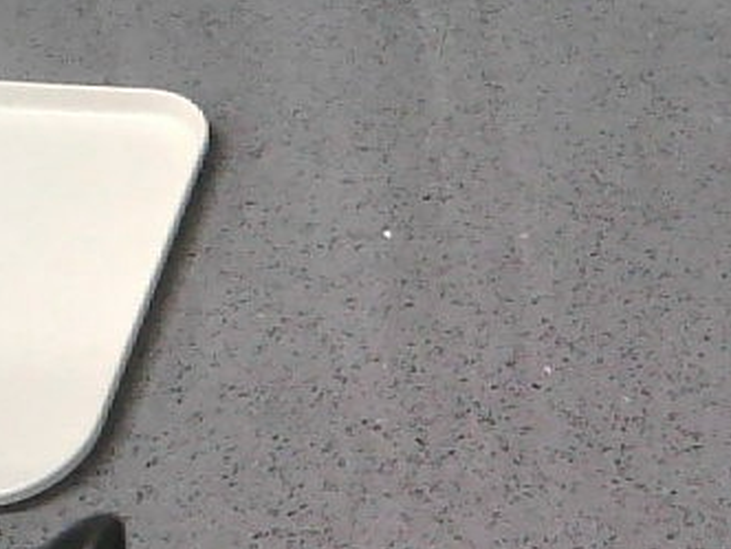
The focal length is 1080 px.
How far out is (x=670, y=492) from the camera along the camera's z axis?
36.6cm

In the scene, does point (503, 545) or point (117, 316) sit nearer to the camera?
point (503, 545)

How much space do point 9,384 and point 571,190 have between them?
0.794 ft

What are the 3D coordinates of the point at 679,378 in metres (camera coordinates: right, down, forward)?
(0.118, 0.039, 0.400)

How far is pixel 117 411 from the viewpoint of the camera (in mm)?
411

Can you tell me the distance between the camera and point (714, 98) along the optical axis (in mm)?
515

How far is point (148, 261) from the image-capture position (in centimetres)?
46.0

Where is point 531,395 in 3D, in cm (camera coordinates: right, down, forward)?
(6.2, 4.5, 40.0)

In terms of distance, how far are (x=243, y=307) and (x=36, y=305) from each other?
8.1 cm

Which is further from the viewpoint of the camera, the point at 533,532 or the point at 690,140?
the point at 690,140

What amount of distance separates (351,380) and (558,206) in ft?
0.42

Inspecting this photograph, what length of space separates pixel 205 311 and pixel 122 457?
2.80 inches

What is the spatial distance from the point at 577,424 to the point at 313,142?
0.20 m

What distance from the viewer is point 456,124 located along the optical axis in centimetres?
51.3

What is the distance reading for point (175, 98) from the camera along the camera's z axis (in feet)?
1.69

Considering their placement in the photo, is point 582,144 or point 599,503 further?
point 582,144

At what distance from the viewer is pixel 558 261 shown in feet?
1.47

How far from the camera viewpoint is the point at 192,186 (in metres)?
0.48

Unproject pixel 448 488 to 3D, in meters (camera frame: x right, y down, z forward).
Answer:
(0.029, 0.074, 0.376)

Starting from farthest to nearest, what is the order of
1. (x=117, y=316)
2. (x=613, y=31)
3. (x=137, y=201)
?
1. (x=613, y=31)
2. (x=137, y=201)
3. (x=117, y=316)

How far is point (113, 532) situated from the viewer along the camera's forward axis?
0.370ft

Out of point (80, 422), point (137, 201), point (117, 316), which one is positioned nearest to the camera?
point (80, 422)

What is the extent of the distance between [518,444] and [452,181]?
0.474 feet
